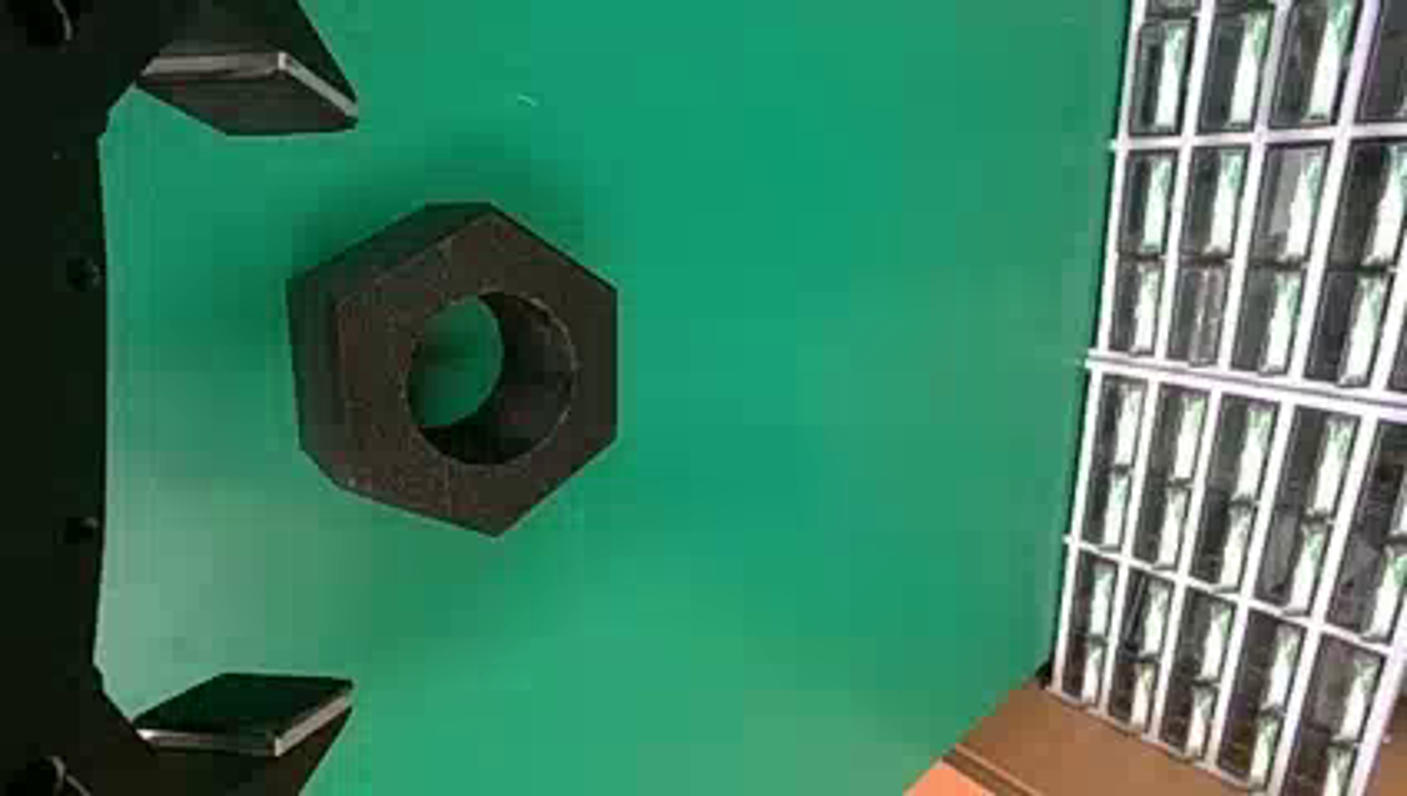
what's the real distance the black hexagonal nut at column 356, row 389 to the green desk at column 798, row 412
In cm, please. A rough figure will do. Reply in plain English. About 23 cm apart.
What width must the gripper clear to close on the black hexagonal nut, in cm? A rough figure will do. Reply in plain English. 9 cm wide.
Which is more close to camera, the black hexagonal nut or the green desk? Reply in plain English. The black hexagonal nut sits closer.
